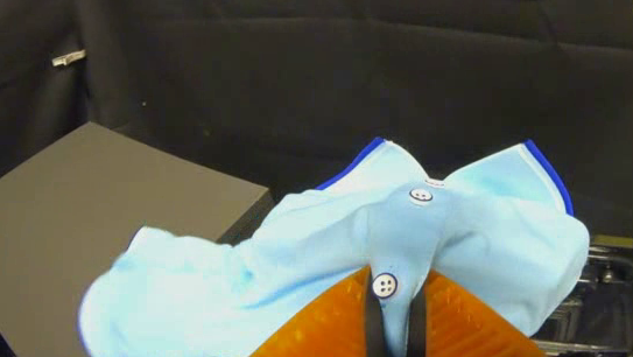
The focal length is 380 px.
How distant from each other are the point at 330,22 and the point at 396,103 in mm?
222

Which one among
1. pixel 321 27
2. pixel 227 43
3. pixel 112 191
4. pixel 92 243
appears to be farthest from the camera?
pixel 227 43

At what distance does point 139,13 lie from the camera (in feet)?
2.886

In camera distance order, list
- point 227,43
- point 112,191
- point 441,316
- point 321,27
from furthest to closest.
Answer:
point 227,43, point 321,27, point 112,191, point 441,316

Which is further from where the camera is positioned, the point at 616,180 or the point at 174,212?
the point at 616,180

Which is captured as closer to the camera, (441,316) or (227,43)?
(441,316)

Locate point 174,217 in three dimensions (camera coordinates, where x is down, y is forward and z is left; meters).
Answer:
(0.046, 0.346, 0.136)

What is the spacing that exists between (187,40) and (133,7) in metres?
0.237

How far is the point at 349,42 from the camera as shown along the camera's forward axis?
674mm

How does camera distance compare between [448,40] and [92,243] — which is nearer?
[92,243]

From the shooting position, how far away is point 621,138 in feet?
1.773

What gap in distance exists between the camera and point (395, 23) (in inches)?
23.91

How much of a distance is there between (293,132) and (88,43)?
30.01 inches

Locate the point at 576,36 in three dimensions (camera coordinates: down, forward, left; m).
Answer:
(-0.252, 0.469, -0.414)

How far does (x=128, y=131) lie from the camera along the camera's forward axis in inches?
47.09

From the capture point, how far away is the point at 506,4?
0.492m

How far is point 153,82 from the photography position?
1025mm

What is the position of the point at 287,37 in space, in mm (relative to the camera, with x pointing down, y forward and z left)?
(-321, 728, 69)

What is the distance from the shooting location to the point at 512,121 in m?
0.629

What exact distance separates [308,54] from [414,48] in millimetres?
222

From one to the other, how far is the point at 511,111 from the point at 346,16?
367 mm

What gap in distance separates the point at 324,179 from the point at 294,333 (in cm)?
84.4

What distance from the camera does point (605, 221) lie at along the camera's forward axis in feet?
2.209
